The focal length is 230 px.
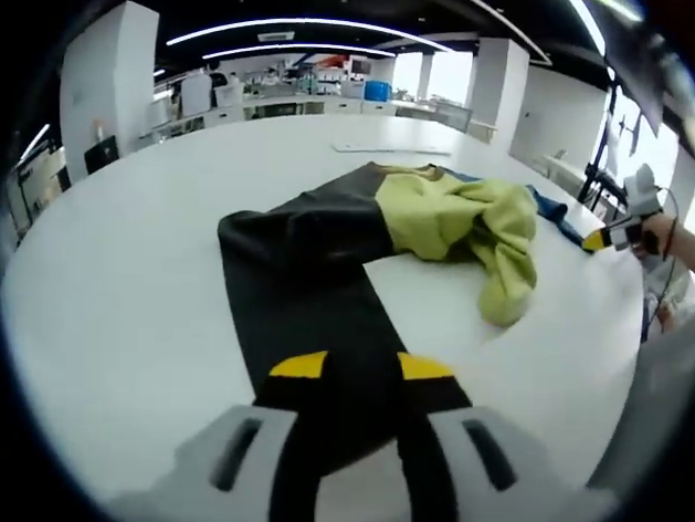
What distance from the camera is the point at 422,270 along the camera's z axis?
0.188 m

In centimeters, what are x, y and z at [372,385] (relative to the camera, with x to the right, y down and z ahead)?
(1.3, 6.8, 11.4)

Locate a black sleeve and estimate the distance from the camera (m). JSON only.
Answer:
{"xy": [337, 316], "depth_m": 0.150}

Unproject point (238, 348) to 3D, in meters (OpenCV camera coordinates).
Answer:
(-0.068, 0.054, 0.126)

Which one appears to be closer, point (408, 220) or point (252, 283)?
point (252, 283)

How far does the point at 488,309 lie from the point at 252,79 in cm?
671.4

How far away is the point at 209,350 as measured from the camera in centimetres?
12.2

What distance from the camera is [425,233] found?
0.605 feet

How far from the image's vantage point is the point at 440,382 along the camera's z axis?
0.082 metres

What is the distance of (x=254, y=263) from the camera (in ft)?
0.586

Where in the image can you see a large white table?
(127, 285)

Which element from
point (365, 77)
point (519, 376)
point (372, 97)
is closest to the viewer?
point (519, 376)

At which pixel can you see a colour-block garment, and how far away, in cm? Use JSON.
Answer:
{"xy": [360, 252], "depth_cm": 19.3}

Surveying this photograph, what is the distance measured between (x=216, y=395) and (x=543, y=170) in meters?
3.513

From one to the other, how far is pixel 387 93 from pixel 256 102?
1455mm

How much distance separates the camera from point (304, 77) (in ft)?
14.675

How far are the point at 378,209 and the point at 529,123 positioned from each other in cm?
552.2

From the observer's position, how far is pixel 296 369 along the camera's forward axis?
9.7 centimetres

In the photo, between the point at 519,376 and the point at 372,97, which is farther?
the point at 372,97

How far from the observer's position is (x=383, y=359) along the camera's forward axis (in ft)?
0.418

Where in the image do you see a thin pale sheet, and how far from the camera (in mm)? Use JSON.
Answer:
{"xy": [387, 148], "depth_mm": 457}
